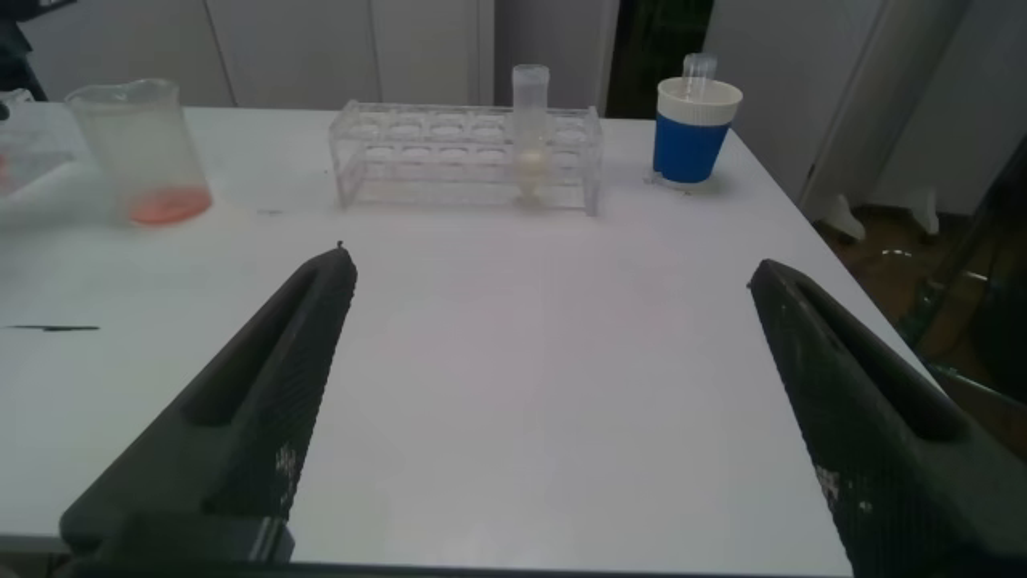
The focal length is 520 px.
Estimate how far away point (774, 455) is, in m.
0.290
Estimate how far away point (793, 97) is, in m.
1.456
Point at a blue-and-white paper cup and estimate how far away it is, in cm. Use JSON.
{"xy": [694, 122], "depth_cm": 47.9}
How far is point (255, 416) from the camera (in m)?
0.079
